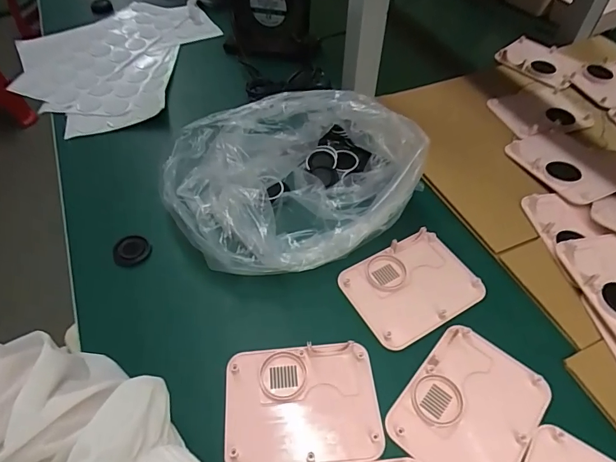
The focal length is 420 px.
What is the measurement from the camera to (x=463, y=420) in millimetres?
341

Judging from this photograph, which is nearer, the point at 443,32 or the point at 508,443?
the point at 508,443

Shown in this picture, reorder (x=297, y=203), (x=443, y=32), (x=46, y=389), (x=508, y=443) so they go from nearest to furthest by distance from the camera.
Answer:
(x=46, y=389)
(x=508, y=443)
(x=297, y=203)
(x=443, y=32)

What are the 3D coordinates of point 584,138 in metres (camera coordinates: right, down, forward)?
(0.384, -0.128, 0.575)

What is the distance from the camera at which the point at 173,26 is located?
0.77 meters

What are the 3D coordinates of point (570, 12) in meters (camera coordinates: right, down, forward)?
(0.453, -0.377, 0.715)

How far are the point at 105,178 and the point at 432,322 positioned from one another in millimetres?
524

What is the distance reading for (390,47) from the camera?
100.4 cm

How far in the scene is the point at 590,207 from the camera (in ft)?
1.53

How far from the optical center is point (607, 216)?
0.46 metres

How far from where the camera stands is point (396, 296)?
16.29 inches

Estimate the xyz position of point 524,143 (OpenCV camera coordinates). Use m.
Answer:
(0.288, -0.117, 0.554)

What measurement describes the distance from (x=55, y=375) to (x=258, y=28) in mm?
660

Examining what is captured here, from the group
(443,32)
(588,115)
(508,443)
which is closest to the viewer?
(508,443)

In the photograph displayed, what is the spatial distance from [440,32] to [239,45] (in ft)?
1.98

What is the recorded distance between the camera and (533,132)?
561 millimetres

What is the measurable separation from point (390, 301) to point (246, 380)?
156 mm

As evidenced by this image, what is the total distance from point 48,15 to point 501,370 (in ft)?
3.23

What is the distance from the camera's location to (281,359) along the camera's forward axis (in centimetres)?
37.1

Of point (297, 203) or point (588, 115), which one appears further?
point (588, 115)

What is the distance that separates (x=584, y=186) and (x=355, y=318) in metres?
0.32

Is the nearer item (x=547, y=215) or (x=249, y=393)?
(x=249, y=393)

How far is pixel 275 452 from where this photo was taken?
1.069 ft
